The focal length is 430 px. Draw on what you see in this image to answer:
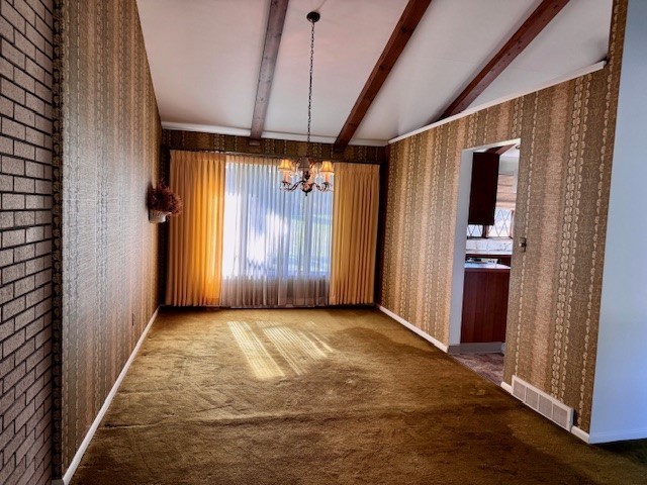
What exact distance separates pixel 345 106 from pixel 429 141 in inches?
42.2

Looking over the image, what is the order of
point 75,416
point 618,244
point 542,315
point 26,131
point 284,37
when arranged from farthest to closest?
point 284,37 > point 542,315 > point 618,244 > point 75,416 > point 26,131

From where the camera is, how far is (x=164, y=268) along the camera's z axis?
566 centimetres

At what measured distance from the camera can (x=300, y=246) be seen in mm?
6008

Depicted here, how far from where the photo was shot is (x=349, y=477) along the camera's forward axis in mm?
2271

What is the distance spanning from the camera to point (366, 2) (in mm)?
3375

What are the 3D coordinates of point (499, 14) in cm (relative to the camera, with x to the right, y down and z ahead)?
(142, -183, 345)

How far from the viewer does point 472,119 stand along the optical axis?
13.6 ft

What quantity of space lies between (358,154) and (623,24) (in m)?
3.83

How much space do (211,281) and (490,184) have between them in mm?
3655

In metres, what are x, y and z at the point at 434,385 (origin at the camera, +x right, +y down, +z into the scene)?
(0.91, 1.18, 3.53)

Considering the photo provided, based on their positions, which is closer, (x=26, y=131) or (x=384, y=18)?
(x=26, y=131)

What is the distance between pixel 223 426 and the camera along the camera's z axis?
2.73 m

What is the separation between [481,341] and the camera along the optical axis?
4.50 meters

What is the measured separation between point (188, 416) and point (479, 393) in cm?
221

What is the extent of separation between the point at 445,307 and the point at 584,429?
1.82m

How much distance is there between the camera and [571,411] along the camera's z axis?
2.85 metres

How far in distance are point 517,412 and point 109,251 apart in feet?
10.0

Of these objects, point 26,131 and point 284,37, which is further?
point 284,37

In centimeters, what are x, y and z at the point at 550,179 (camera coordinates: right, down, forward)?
(165, -46, 312)

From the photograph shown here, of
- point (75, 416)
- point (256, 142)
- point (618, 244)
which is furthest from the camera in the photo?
point (256, 142)

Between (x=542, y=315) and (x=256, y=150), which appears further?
(x=256, y=150)

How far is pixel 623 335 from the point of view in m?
2.73
